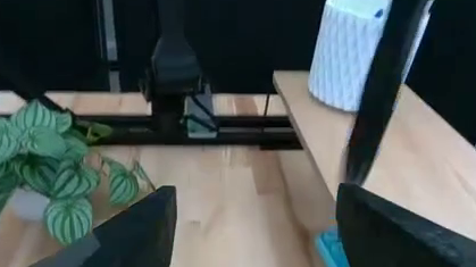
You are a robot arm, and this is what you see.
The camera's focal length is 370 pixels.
In the picture, is moving to the plant @ (28, 145) from the centre a move away from or towards the left edge?
A. away from B. towards
B
Suppose the arm on whichever side of the frame is closer handles the plant @ (28, 145). Is that the left-side arm?
A. no B. yes
B
If this picture were projected onto a translucent screen, which side would the blue moulded tray @ (328, 244) be on for someone watching from behind it: left or right?
A. right B. left
B
Should the operator aim the camera further right or left to frame the blue moulded tray @ (328, 244) in the middle?
A. right B. left
A
